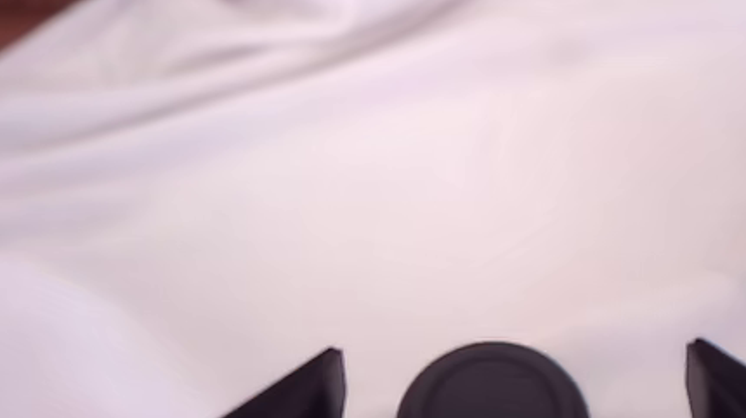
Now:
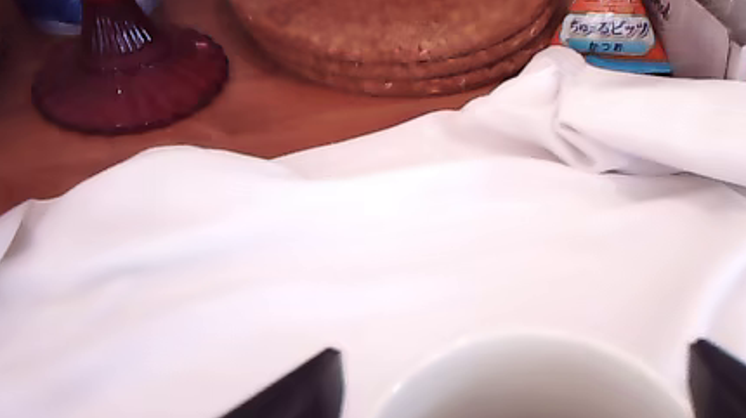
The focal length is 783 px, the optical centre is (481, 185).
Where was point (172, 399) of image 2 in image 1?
[670, 73]
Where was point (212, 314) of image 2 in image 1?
[702, 15]
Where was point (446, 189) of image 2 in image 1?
out of view
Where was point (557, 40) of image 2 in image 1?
out of view
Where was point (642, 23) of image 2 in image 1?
out of view
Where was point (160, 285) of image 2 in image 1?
out of view
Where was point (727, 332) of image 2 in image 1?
out of view
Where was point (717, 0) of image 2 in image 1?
out of view
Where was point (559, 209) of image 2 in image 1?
out of view
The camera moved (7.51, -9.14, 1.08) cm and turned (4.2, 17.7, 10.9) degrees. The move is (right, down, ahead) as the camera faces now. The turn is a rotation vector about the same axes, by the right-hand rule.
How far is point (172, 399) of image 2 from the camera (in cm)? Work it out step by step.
Same point in image 1: (670, 73)
Lens distortion: small
Without the rotation = (670, 73) rotated by (-4.2, -17.7, -10.9) degrees = (407, 123)
Shift in y = 123 - 399 = -276 px
Pixels from centre = 123 - 185 = -62 px
Depth = (focal length * move down - pixels from centre * move ahead) / shift = (783 * (-9.14) - (-62) * 1.08) / (-276) = (-7156.62 - (-66.96)) / (-276) = -7089.66 / (-276) = 25.7 cm
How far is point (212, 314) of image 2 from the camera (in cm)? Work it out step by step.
Same point in image 1: (702, 15)
Lens distortion: small
Without the rotation = (702, 15) rotated by (-4.2, -17.7, -10.9) degrees = (426, 64)
Shift in y = 64 - 314 = -250 px
Pixels from centre = 64 - 185 = -121 px
Depth = (focal length * move down - pixels from centre * move ahead) / shift = (783 * (-9.14) - (-121) * 1.08) / (-250) = (-7156.62 - (-130.68)) / (-250) = -7025.94 / (-250) = 28.1 cm
